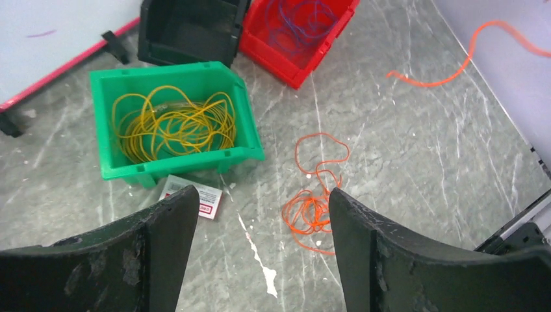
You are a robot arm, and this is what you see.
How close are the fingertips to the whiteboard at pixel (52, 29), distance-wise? I'd put it at 34.2 centimeters.
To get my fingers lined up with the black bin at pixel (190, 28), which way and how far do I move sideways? I'd say 12.9 centimeters left.
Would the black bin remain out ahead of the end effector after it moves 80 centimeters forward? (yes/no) no
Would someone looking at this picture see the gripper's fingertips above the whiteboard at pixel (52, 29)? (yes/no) No.
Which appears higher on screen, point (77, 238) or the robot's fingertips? The robot's fingertips are higher in the image.
